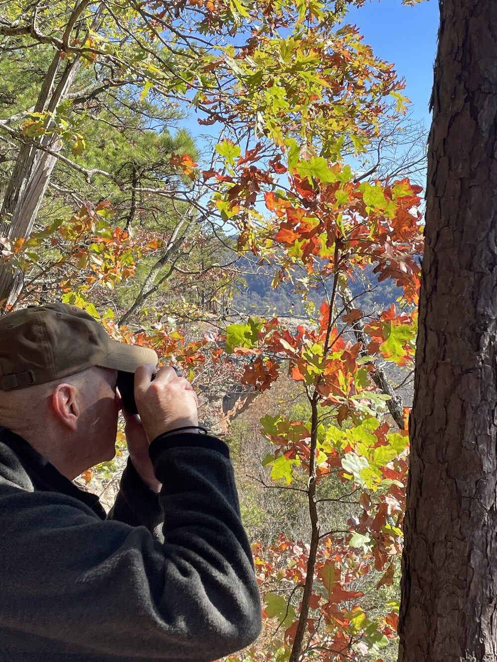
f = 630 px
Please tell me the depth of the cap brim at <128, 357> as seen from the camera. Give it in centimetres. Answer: 92 cm
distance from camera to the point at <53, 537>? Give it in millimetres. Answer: 686 mm
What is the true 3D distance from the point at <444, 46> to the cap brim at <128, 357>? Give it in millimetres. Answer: 620 mm
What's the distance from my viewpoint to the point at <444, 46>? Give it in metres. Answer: 0.86 m
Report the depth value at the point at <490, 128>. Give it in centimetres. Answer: 83 cm
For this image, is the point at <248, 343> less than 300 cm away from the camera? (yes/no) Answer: Yes
